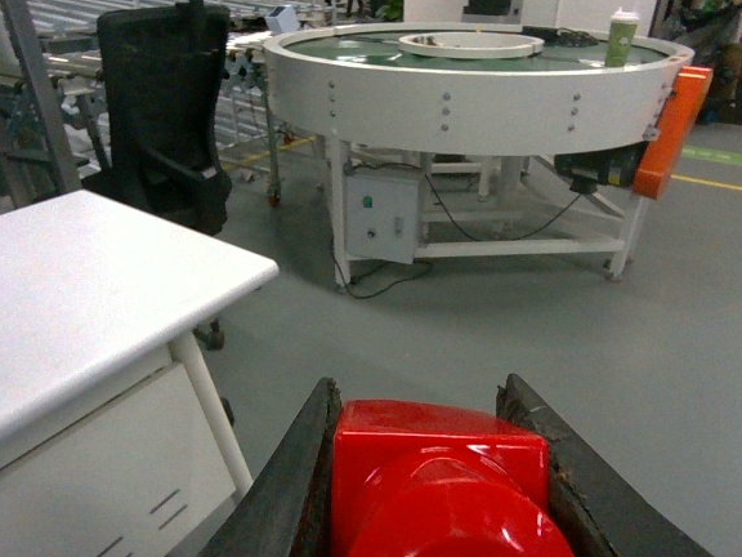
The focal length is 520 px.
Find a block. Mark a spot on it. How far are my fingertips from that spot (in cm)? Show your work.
Where the fingertips would meet: pixel (416, 404), depth: about 10.1 cm
Block: pixel (447, 499), depth: about 6.2 cm
Ahead = object depth - fingertip depth = 6.2 - 10.1 = -3.9 cm
Right of the fingertips: about 0.0 cm
Down from the fingertips: about 0.3 cm
Distance = sqrt(ahead^2 + right^2 + down^2) = sqrt((-3.9)^2 + 0.0^2 + 0.3^2) = 3.9 cm
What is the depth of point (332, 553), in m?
0.06
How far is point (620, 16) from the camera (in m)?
1.66
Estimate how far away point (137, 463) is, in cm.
72.3
